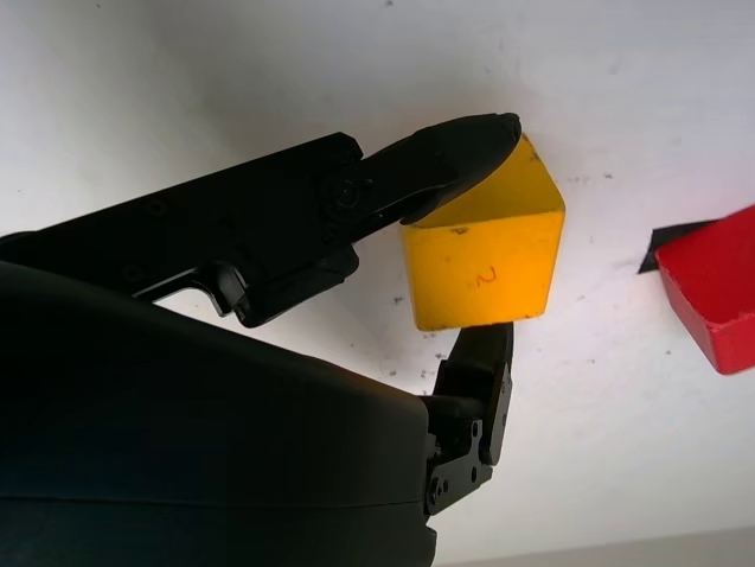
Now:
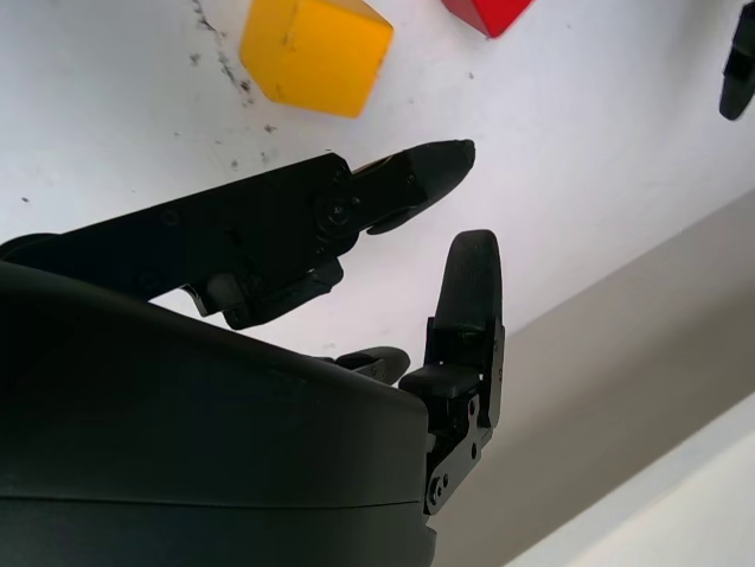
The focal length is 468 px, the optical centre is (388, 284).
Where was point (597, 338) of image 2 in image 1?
out of view
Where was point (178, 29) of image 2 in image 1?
[394, 279]
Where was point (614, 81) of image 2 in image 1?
out of view
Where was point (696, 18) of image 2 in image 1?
out of view
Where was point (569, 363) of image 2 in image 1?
out of view
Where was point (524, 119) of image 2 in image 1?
[709, 392]
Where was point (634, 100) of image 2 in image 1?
out of view
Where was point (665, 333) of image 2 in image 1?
out of view
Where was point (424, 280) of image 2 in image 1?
[531, 485]
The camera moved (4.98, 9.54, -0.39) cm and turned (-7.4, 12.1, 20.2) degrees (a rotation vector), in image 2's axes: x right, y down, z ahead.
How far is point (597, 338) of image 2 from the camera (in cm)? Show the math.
Same point in image 1: out of view, so can't triangulate
Depth ≈ 91.3 cm
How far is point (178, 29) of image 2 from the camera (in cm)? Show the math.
Same point in image 1: (394, 279)
Lens distortion: small
Without the rotation = (394, 279) rotated by (7.4, -12.1, -20.2) degrees = (282, 234)
Disparity in y = 234 − 29 = 205 px
Pixels from centre = 234 − 284 = -50 px
Depth = (focal length × move down − pixels from centre × move ahead) ÷ disparity = (468 × 9.54 − (-50) × (-0.39)) ÷ 205 = (4464.72 − 19.5) ÷ 205 = 4445.22 ÷ 205 = 21.7 cm
